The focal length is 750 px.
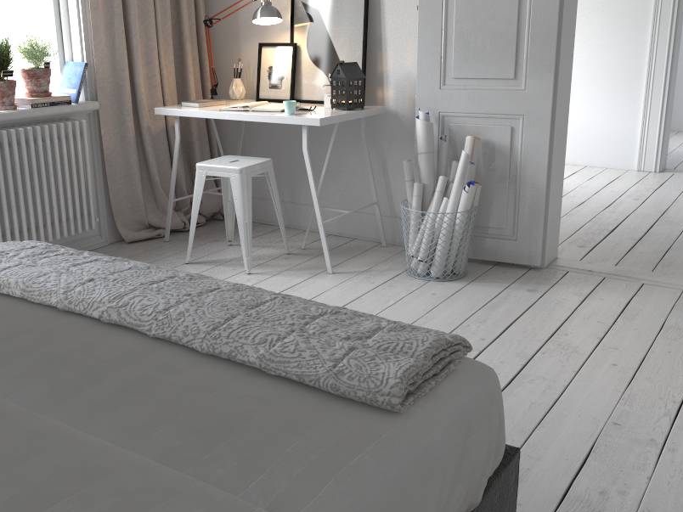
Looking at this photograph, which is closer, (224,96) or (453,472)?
(453,472)

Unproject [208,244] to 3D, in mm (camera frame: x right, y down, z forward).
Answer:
(-764, -68, 4303)

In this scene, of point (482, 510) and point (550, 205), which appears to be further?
point (550, 205)

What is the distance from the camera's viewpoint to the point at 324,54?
4.14 m

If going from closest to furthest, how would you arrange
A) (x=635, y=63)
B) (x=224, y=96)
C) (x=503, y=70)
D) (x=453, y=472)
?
(x=453, y=472)
(x=503, y=70)
(x=224, y=96)
(x=635, y=63)

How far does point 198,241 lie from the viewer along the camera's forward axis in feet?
14.3

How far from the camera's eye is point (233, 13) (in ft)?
13.9

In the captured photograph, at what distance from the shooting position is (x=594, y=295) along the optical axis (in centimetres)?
348

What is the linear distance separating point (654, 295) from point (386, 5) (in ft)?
6.45

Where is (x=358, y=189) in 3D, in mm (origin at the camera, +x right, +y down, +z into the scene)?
(95, -381, 4330)

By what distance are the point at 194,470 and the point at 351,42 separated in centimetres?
326

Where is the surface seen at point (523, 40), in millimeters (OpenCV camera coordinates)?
(855, -1014, 3556)

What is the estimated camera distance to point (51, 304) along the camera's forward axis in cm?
174

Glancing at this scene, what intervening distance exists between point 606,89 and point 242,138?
341 cm

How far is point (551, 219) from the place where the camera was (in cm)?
384

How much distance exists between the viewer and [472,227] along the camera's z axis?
12.0 ft

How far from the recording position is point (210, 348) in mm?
1491

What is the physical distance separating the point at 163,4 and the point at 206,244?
1.40 meters

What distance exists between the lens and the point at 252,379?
56.0 inches

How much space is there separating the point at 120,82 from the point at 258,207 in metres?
1.16

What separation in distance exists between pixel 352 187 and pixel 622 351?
1915 mm

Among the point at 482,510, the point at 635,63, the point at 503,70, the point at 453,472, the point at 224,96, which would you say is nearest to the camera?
the point at 453,472

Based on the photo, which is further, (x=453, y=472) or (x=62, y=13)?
(x=62, y=13)
